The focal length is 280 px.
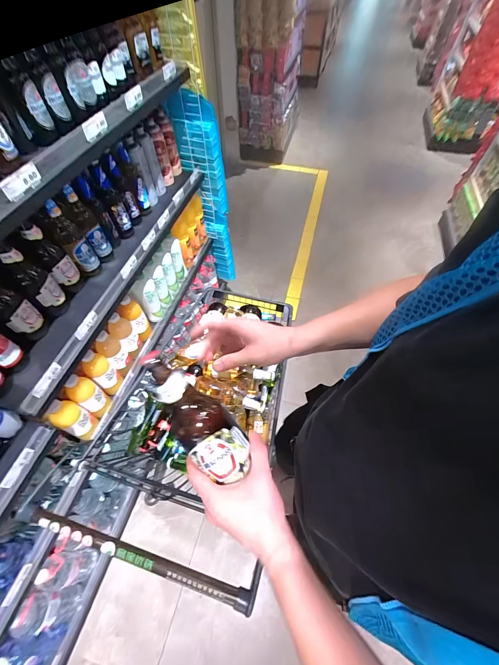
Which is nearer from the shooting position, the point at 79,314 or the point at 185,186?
the point at 79,314

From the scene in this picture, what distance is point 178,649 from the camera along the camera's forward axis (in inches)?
41.72

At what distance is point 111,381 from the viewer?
1.010 meters

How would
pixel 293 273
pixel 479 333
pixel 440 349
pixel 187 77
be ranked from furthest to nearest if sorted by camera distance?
pixel 293 273 > pixel 187 77 > pixel 440 349 > pixel 479 333

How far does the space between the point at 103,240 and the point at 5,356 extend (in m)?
0.455

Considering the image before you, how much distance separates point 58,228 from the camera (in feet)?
2.614

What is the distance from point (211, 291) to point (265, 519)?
0.854 metres

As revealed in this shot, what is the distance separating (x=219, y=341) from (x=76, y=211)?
2.296 ft

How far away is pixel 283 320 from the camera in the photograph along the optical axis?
1016 mm

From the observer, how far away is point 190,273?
4.769 feet

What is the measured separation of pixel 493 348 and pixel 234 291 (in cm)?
185.1

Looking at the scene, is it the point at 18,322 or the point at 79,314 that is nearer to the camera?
the point at 18,322

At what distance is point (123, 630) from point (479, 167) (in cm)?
309.0

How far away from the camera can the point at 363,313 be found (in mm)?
446

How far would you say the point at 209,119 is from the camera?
44.44 inches

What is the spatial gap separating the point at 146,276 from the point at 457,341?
1091 mm

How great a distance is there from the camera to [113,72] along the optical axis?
2.604 feet

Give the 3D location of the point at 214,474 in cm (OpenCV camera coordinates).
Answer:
(-4.3, 17.7, 35.1)

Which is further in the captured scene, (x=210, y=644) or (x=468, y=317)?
(x=210, y=644)

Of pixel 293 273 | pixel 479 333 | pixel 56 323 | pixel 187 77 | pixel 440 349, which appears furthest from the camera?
pixel 293 273

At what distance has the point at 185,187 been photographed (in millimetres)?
1174

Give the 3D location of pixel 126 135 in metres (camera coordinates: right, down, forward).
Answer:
(-0.414, -0.661, 0.948)

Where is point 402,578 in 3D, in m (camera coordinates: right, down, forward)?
(0.109, 0.174, 0.199)
